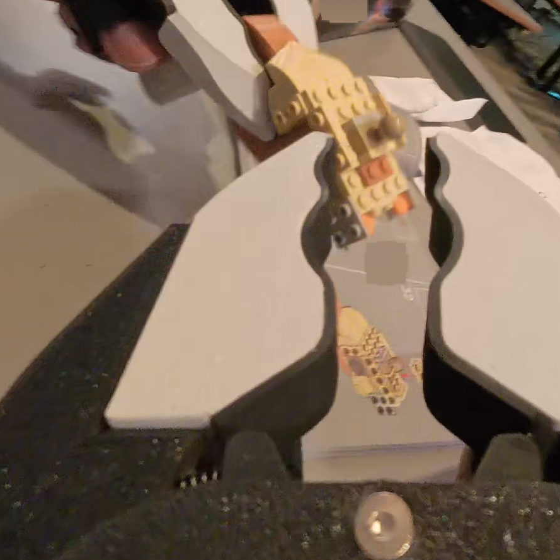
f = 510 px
Query: I'm wondering how far the surface at (342, 460) is from the surface at (413, 356).
Result: 2.8in
Query: Which is nearer to us in this shot, the surface at (342, 460) or the surface at (142, 293)?
Result: Pretty sure it's the surface at (142, 293).
Query: Say whether the surface at (413, 356) sits closer to the lens than the surface at (348, 159) does. Return a boolean.
Result: False
Query: Note to self: check how much farther the surface at (274, 182) is from the camera than the surface at (481, 421).
Result: I'd say 1.4in.
Query: Tell me the distance between the surface at (348, 159) and the surface at (481, 421).
Result: I'd say 4.5in.
Query: From where this photo was taken, how far away is the surface at (79, 120)?
Result: 10.6in.
